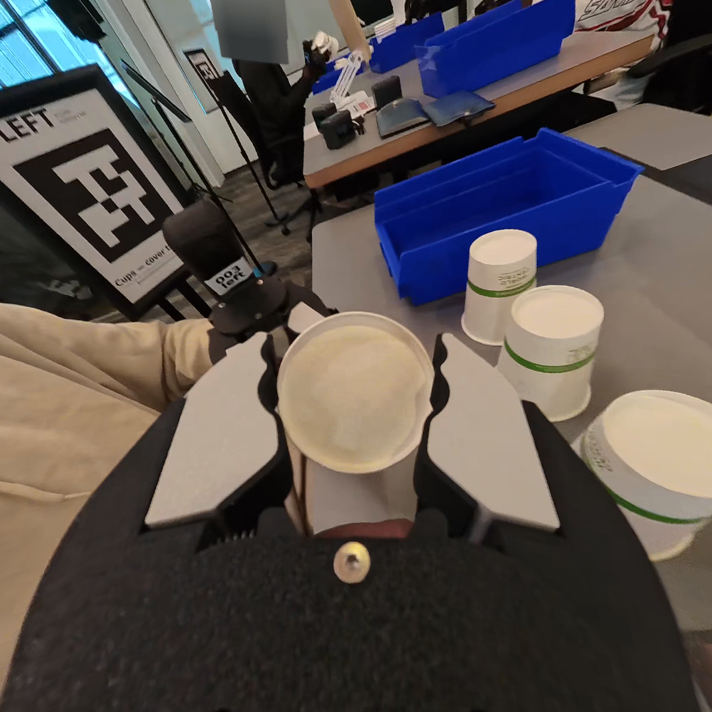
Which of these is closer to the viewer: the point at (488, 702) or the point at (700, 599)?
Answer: point at (488, 702)
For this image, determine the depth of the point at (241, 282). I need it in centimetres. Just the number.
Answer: 28.1
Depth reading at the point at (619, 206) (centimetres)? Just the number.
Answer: 36.4
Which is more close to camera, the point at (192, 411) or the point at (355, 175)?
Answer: point at (192, 411)
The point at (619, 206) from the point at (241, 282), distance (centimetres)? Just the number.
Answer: 45.1
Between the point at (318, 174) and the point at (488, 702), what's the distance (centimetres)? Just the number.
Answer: 81.4
